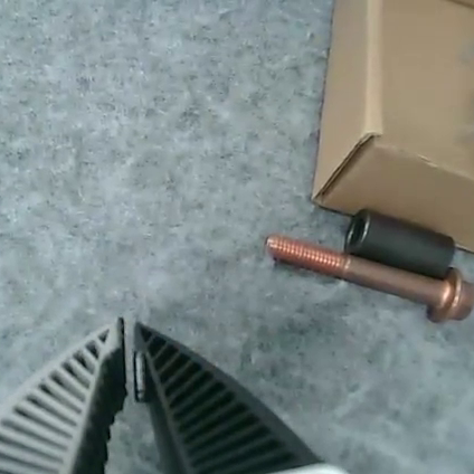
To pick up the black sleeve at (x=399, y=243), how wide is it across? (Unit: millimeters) 18 millimeters or so.
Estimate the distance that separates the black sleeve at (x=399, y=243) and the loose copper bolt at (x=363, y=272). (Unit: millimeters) Close to 17 millimeters.
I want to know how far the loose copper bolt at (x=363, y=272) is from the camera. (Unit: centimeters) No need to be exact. I'd say 19 centimeters.
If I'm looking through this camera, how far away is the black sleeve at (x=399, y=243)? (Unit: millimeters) It's 189 millimeters away.
